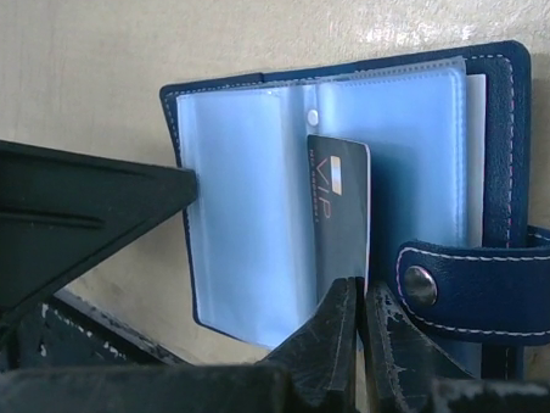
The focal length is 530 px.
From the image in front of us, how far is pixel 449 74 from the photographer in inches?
4.82

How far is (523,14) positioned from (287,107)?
3.05 inches

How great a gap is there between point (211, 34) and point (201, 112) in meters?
0.031

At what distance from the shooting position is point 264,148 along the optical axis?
0.184m

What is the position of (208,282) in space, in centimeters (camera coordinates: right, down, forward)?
(-2.6, 3.0, 22.1)

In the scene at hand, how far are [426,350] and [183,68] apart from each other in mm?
171

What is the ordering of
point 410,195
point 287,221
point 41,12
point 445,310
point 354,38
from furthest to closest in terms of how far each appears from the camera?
point 41,12, point 287,221, point 354,38, point 410,195, point 445,310

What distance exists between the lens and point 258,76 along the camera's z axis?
0.188 metres

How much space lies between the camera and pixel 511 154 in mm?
114

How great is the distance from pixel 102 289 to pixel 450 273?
237 millimetres

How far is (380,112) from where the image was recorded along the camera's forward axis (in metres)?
0.145

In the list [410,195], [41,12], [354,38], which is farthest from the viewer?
[41,12]

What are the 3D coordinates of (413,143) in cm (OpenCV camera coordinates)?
(3.7, -1.7, 13.7)

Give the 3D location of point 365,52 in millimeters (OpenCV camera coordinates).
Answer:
(28, -47, 161)

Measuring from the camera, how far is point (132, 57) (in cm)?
24.8

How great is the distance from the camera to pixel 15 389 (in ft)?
0.119

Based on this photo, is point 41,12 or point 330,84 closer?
point 330,84

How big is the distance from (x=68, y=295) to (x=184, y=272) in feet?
0.405

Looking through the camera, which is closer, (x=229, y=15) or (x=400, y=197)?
(x=400, y=197)

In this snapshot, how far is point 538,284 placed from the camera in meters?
0.107

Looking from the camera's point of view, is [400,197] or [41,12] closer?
[400,197]

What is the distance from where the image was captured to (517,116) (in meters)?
0.112

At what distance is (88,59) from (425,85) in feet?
0.645
